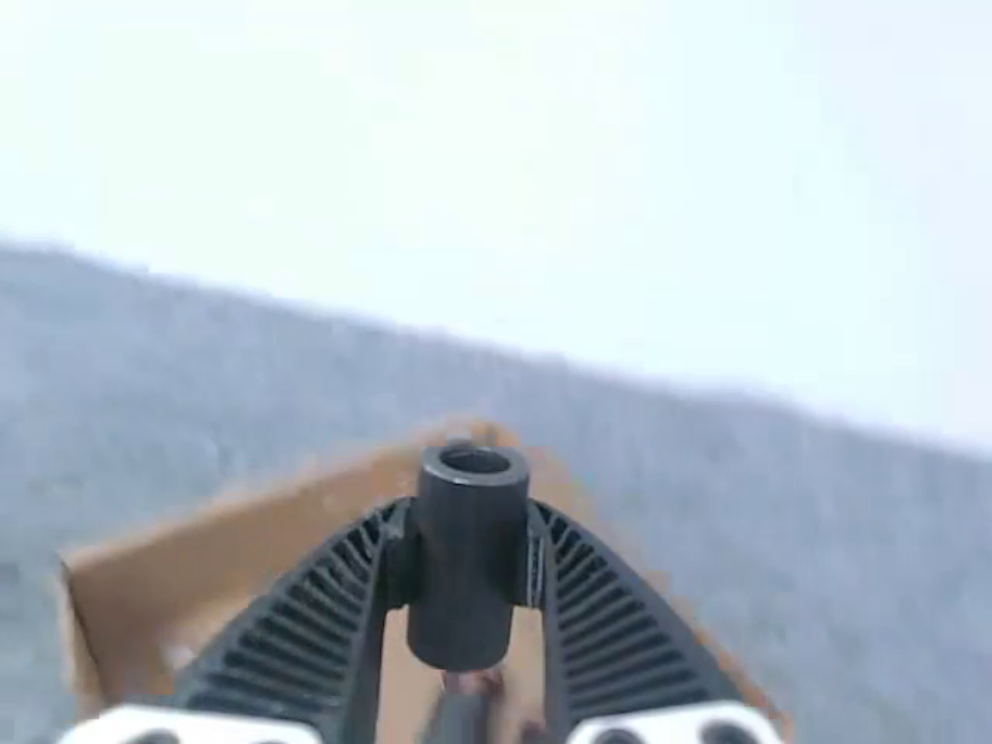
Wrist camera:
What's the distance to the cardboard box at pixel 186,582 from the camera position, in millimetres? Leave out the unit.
216

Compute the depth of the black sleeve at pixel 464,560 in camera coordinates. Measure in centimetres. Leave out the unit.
11.2

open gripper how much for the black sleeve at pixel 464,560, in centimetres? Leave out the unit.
1.7

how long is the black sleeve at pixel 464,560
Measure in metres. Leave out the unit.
0.039

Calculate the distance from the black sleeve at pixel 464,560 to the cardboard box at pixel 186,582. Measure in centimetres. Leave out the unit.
14.4

